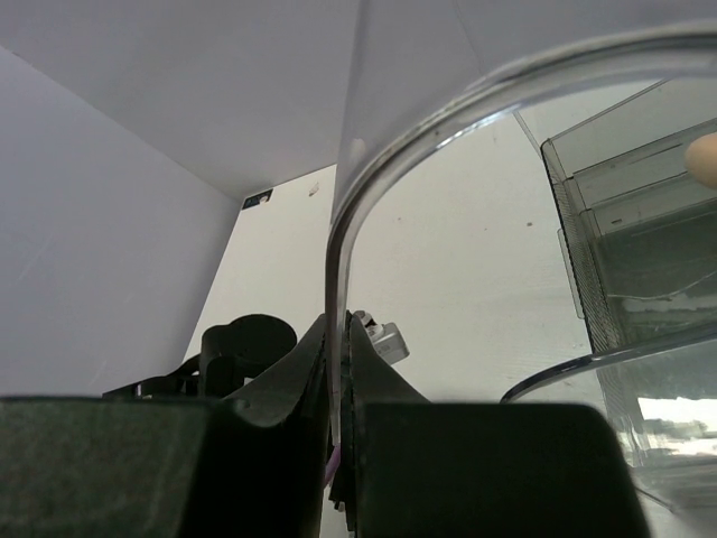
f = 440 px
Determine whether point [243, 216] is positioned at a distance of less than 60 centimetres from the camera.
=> No.
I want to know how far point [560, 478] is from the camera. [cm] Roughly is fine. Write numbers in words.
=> Three centimetres.
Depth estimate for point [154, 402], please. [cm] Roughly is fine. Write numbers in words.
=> Three centimetres.
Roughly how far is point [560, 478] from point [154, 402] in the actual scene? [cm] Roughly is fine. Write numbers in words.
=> Three centimetres.
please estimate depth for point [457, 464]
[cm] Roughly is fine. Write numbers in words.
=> Three centimetres.
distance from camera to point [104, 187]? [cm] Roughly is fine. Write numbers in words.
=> Eighty-eight centimetres.
